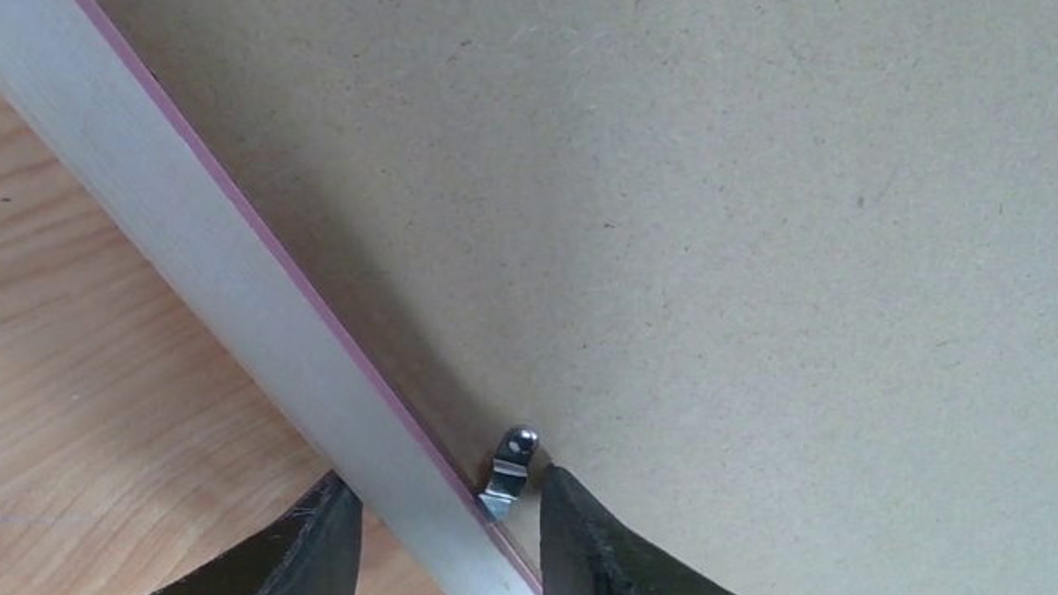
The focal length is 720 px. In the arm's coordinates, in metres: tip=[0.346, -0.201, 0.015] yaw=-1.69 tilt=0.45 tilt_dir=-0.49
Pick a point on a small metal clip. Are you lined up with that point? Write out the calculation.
Small metal clip: pixel (514, 454)
Where the gripper would land: (449, 479)
Error right in the image ~ 0.012 m
Error up in the image ~ 0.007 m
Image right, in the arm's axes = (cos(yaw), sin(yaw)) = (cos(-1.69), sin(-1.69)) = (-0.119, -0.993)
Image up, in the arm's axes = (-sin(yaw), cos(yaw)) = (0.993, -0.119)
Move = error right * image right + error up * image up = 0.012 * (-0.119, -0.993) + 0.007 * (0.993, -0.119) = (0.006, -0.013) m
New position = tip + move = (0.346, -0.201) + (0.006, -0.013) = (0.352, -0.214) m
Length of the move = sqrt(0.006**2 + (-0.013)**2) = 0.014 m
Lined up (within 0.02 m)? 0.014 < 0.02, so yes
